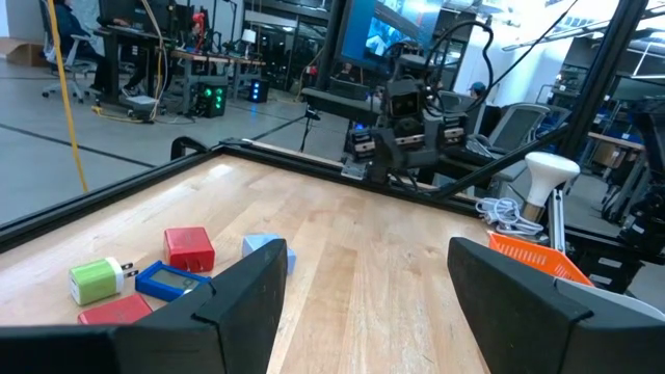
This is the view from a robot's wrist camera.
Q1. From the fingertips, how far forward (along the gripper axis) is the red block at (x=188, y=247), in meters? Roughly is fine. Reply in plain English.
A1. Looks like 0.23 m.

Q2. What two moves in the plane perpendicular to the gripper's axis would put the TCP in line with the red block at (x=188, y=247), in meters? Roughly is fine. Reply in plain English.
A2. Shift 0.17 m to the left and 0.13 m down.

